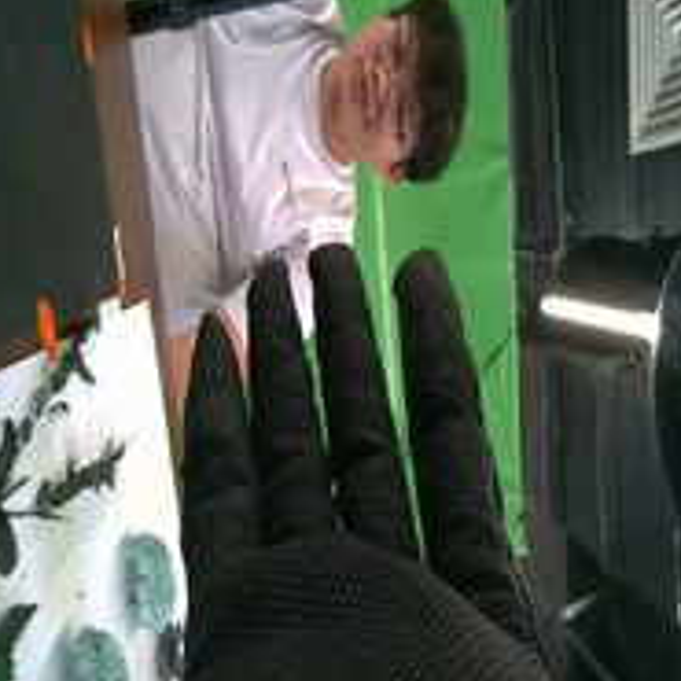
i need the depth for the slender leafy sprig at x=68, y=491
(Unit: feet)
0.7 feet
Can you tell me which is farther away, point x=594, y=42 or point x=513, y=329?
point x=594, y=42
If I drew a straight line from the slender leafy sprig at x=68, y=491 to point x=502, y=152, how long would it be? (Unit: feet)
4.6 feet
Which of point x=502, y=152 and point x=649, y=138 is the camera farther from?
point x=649, y=138
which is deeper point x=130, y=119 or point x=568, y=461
point x=568, y=461
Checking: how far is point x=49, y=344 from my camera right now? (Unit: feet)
0.7 feet
